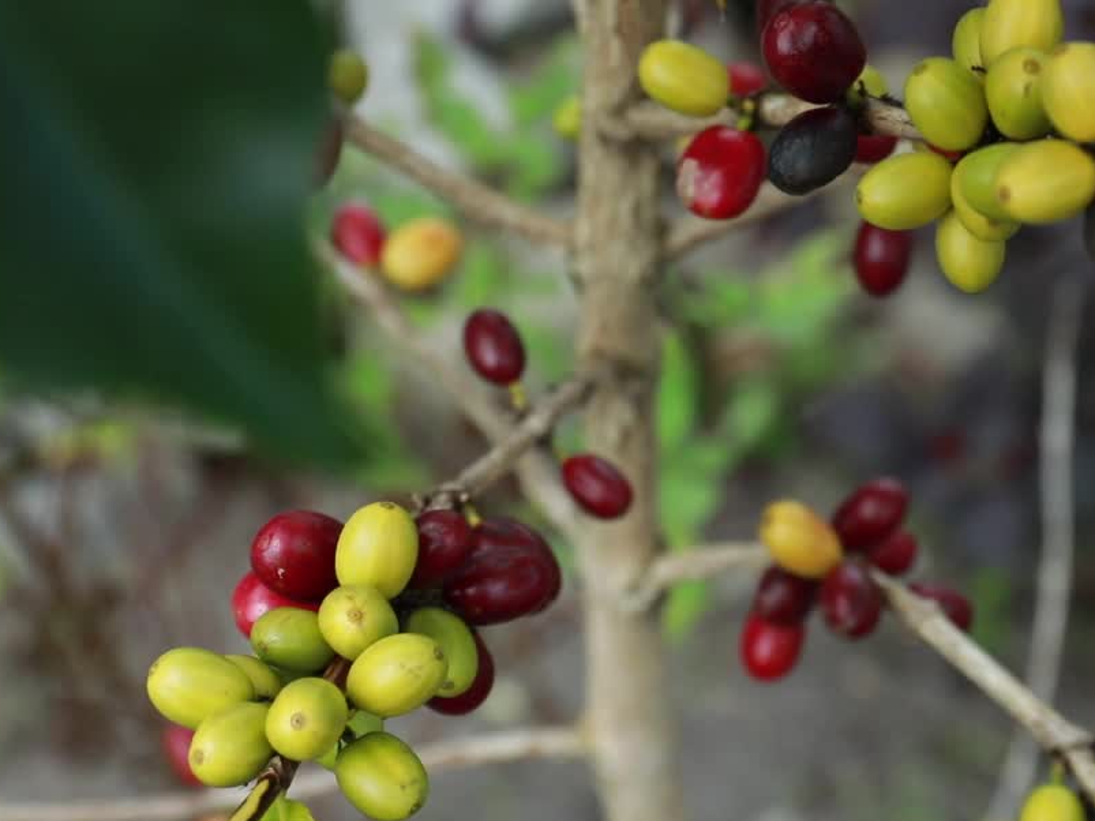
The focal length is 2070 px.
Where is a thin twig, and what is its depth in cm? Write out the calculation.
Position in the image: (456, 187)
Endpoints: (342, 124), (567, 243)
Size in the image = sqrt((567 - 342)^2 + (243 - 124)^2) = 255 px
Physical size ≈ 5.1 cm
Depth = focal length * physical size / size in the image = 2070 * 5.1 / 255 = 41.4 cm
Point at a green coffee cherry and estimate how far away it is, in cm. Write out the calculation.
Position in the image: (194, 685)
Endpoints: (147, 685), (251, 685)
Size in the image = 251 - 147 = 104 px
Physical size ≈ 1.5 cm
Depth = focal length * physical size / size in the image = 2070 * 1.5 / 104 = 29.9 cm
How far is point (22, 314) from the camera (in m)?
0.188
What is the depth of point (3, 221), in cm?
19.1
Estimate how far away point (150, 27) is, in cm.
19.9
